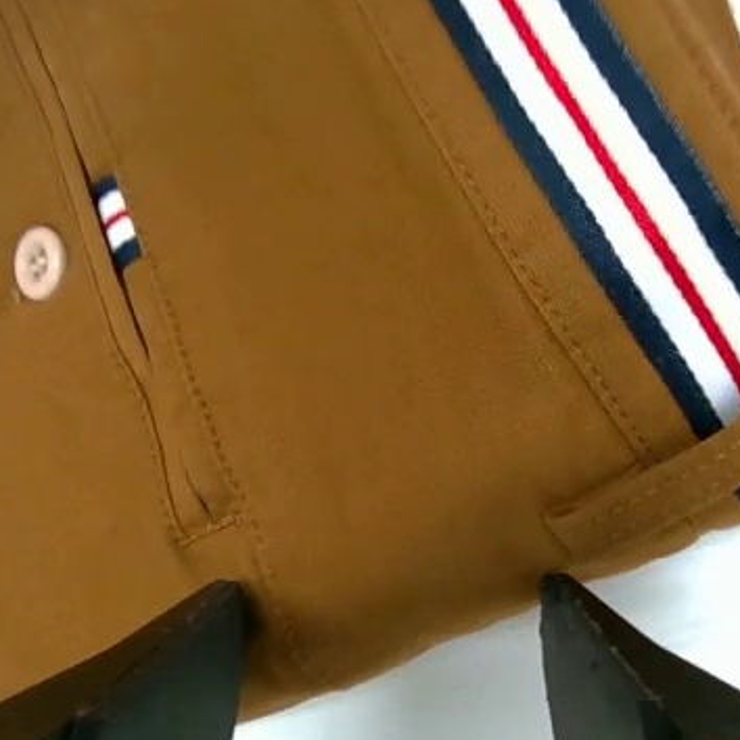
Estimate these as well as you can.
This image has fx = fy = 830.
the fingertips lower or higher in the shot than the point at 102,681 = higher
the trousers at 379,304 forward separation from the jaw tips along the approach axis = 29 millimetres
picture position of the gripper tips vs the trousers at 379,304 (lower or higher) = lower
